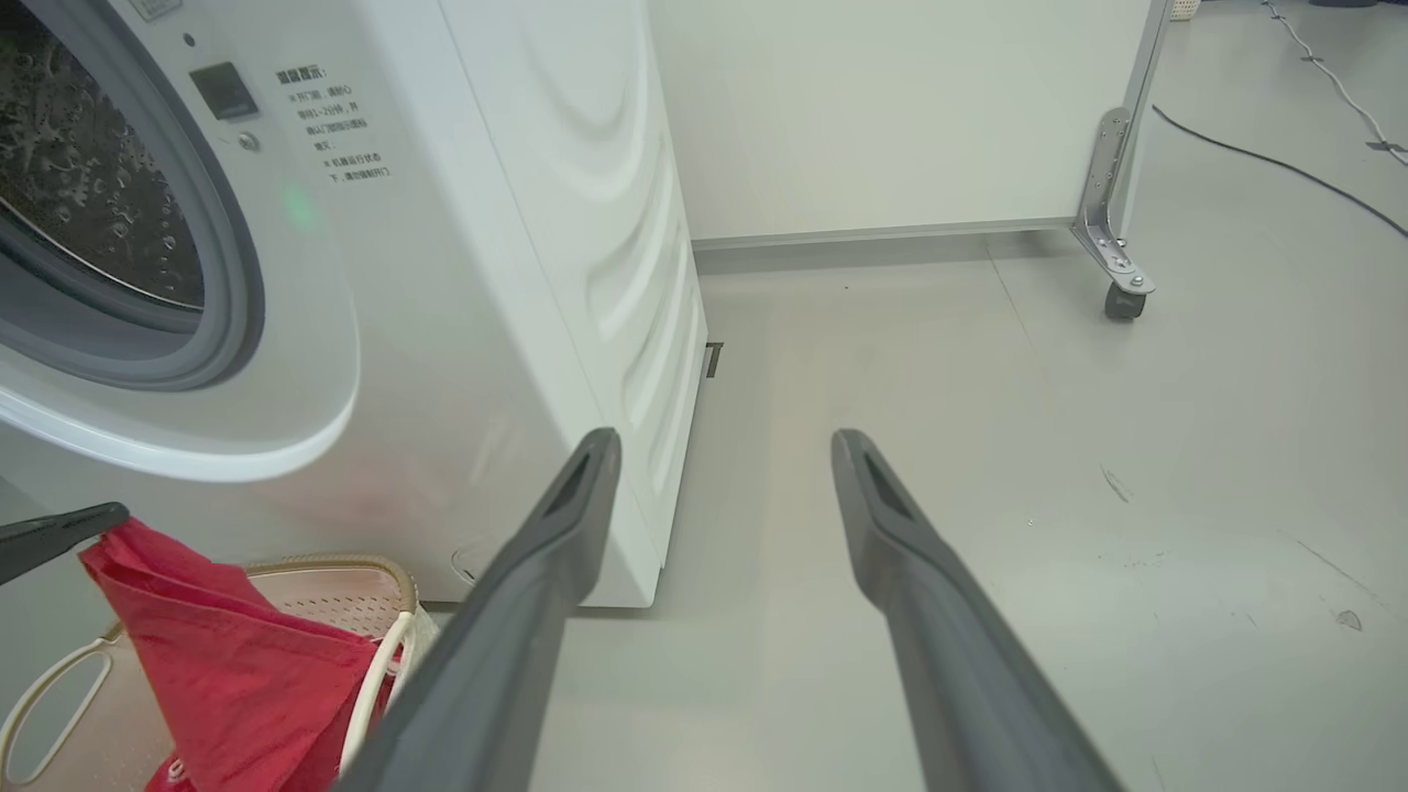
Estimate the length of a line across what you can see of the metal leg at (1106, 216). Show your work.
Physical size ≈ 25.2 cm
Opposite edges: (1096, 138), (1121, 318)
Apparent size = √((1121 − 1096)² + (318 − 138)²) = 182 px
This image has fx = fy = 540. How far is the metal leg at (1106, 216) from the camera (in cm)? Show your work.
Distance = focal length × physical size ÷ apparent size = 540 × 25.2 ÷ 182 = 74.8 cm
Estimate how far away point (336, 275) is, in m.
0.28
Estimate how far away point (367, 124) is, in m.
0.21
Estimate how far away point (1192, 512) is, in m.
0.50
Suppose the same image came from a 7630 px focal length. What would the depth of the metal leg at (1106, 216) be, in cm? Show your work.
Distance = focal length × physical size ÷ apparent size = 7630 × 25.2 ÷ 182 = 1056.5 cm
